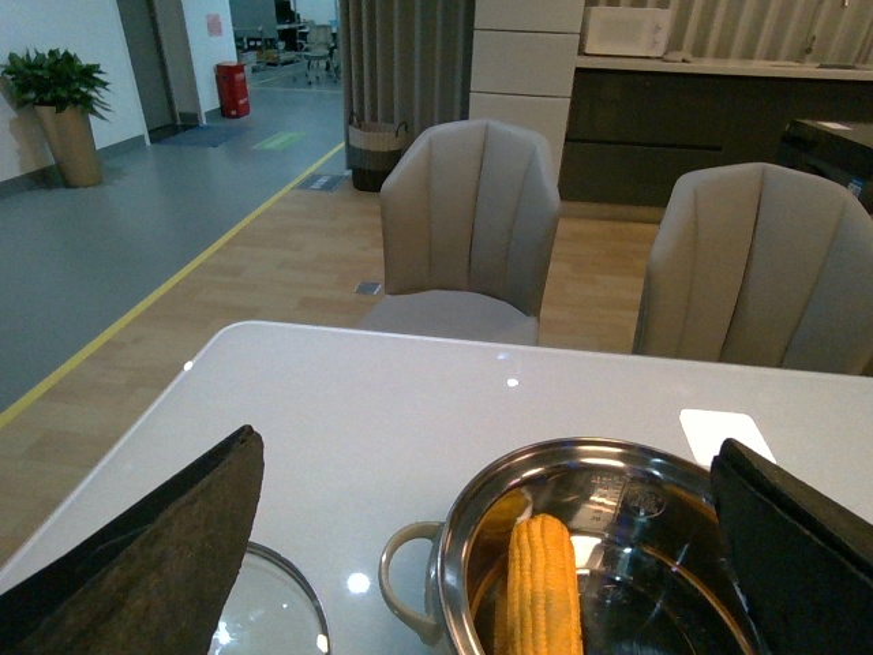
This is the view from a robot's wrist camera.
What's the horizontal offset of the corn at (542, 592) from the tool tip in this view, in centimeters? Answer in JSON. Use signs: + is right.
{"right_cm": 5.8}
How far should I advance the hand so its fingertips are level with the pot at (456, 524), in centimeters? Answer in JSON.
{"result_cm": 16.5}
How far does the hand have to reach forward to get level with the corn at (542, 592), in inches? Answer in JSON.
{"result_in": 5.4}
